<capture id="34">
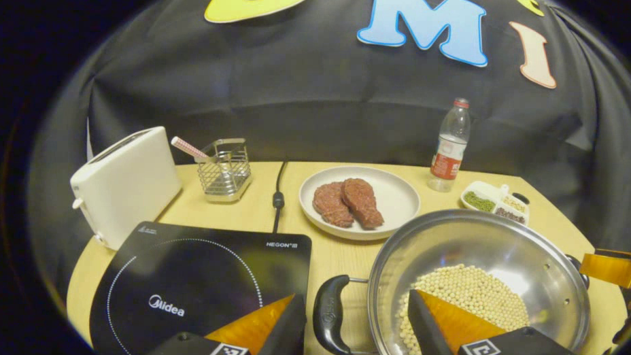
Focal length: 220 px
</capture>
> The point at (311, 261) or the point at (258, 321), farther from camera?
The point at (311, 261).
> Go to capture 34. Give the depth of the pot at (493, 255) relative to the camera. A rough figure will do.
20 centimeters.
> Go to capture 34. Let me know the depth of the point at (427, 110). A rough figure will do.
48 centimeters.
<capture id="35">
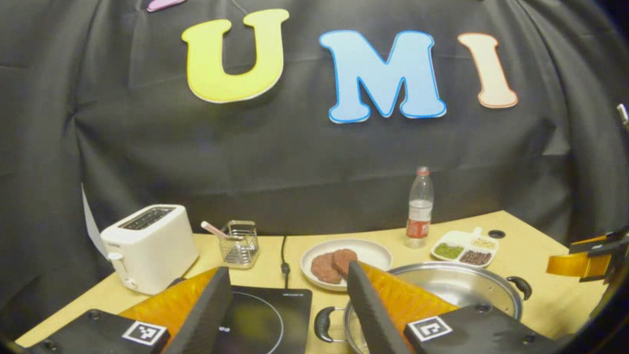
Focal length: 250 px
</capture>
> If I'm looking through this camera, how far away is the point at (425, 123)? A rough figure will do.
69 centimeters.
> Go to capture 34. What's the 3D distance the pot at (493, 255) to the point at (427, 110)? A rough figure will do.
43 centimeters.
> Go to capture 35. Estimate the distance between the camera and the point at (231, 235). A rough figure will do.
62 centimeters.
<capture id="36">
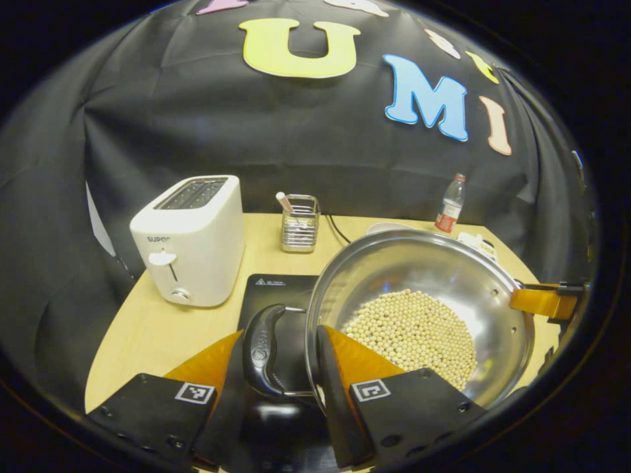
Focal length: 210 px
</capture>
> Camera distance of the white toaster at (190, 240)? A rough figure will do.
22 centimeters.
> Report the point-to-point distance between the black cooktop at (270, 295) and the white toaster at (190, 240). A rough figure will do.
14 centimeters.
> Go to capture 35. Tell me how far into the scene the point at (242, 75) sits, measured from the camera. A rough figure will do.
64 centimeters.
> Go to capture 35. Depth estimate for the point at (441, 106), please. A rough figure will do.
68 centimeters.
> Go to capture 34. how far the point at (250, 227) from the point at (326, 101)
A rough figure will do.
36 centimeters.
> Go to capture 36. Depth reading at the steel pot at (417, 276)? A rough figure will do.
25 centimeters.
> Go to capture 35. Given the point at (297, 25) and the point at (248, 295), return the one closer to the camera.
The point at (248, 295).
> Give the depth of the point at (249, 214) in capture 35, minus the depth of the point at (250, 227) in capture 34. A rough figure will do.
40 centimeters.
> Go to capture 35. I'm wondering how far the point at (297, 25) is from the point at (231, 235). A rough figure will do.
73 centimeters.
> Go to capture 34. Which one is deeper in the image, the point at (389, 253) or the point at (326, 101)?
The point at (326, 101).
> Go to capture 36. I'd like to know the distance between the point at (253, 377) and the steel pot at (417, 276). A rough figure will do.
24 centimeters.
